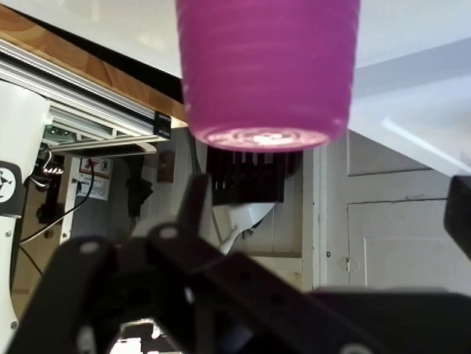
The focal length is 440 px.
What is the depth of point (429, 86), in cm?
32.2
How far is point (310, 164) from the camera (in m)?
1.474
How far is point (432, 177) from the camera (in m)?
1.251
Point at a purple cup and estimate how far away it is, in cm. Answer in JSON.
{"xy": [268, 36], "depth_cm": 12.8}
